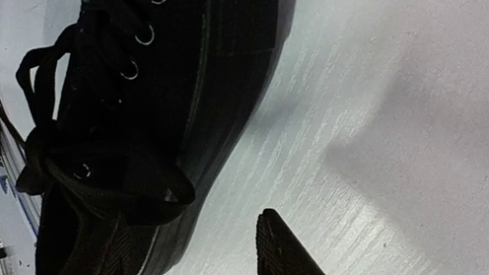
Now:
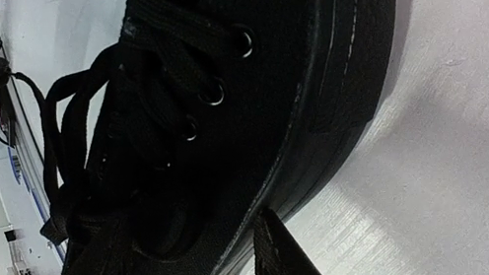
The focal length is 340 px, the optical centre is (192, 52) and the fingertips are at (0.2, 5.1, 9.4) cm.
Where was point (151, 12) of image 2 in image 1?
out of view
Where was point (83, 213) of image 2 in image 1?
[53, 146]
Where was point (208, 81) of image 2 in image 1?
[141, 24]
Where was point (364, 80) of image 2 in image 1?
[254, 8]
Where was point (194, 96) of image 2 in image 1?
[132, 37]
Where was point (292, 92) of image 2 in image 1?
[199, 22]
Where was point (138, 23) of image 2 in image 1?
out of view
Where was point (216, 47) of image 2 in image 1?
out of view
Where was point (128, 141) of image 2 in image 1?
[85, 85]
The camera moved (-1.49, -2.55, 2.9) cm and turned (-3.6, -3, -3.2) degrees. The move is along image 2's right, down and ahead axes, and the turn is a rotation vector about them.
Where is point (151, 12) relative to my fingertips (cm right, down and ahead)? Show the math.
Same point in image 1: out of view, so can't triangulate
Depth ≈ 9.1 cm
Right of the camera = (x - centre x) · depth / focal length = (151 - 192) · 9.1 / 340 = -1.1 cm
Down from the camera = (y - centre y) · depth / focal length = (12 - 52) · 9.1 / 340 = -1.1 cm
From the fingertips = (right, down, depth) - fingertips = (-1.1, -1.1, 9.1) - (0.2, 5.1, 9.4) = (-1.3, -6.2, -0.3) cm
Would the fingertips close on that exact spot? no
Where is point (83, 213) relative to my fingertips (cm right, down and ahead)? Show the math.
Same point in image 1: (53, 146)
Lens distortion: too large to triangulate
Depth ≈ 10.6 cm
Right of the camera ≈ -3.8 cm
Down from the camera ≈ 5.6 cm
From the fingertips = (right, down, depth) - fingertips = (-3.8, 5.6, 10.6) - (0.2, 5.1, 9.4) = (-4.0, 0.5, 1.2) cm
Would the fingertips close on that exact spot? maybe
